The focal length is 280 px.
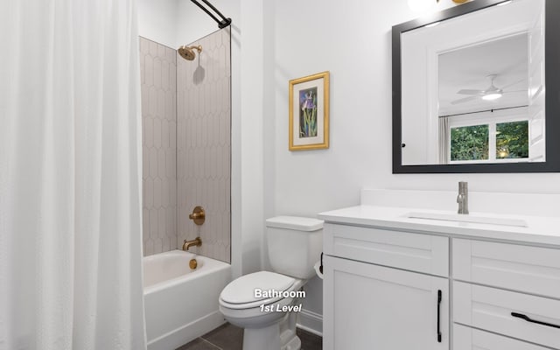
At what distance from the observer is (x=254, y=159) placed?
2104mm

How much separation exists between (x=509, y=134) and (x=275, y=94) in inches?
57.6

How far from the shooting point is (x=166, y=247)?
8.11 ft

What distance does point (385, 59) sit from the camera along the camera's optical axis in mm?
1638

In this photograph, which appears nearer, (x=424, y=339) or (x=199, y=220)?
(x=424, y=339)

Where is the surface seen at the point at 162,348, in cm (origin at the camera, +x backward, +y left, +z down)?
(-166, 70, 103)

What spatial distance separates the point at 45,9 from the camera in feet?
3.29

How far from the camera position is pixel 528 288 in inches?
34.3

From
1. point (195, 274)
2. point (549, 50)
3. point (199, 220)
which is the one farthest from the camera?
point (199, 220)

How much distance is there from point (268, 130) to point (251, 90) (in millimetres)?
319

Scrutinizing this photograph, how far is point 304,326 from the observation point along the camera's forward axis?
6.40ft

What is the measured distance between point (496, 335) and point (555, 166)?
778mm

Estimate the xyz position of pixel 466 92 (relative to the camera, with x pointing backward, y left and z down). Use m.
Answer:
(-1.40, -0.93, -0.41)

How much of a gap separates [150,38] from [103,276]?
199 cm

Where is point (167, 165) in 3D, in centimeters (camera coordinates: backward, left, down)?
(-250, 100, -8)

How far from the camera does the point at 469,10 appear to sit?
1375 mm

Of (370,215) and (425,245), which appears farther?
(370,215)

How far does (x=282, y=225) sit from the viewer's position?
177 centimetres

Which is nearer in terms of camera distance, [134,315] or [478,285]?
[478,285]

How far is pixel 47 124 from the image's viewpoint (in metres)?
0.99

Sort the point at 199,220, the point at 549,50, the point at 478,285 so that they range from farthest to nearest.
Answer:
the point at 199,220 > the point at 549,50 > the point at 478,285

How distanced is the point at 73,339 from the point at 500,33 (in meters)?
2.26

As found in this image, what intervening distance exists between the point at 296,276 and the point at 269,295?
31 centimetres
